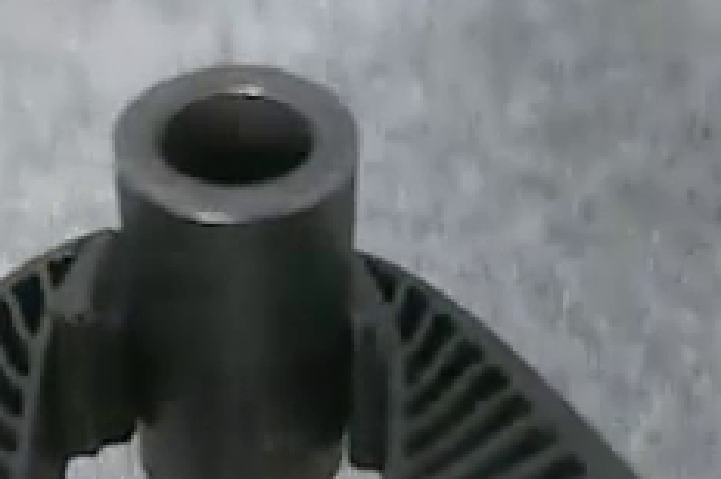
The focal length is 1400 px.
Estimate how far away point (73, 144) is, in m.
0.29
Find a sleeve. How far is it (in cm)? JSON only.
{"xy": [234, 278], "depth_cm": 11.3}
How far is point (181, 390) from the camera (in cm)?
12.1
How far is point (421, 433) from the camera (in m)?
0.11
